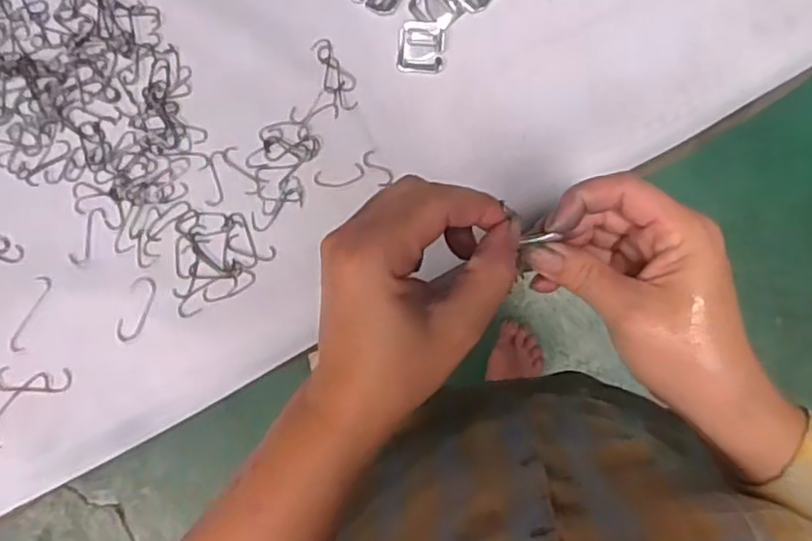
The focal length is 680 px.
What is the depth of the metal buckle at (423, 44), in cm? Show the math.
Edges: (420, 21), (420, 74)
Actual size ≈ 3.6 cm
Size in pixels = 74 − 21 = 53 px
Depth = focal length × actual size ÷ size in pixels = 680 × 3.6 ÷ 53 = 46.2 cm
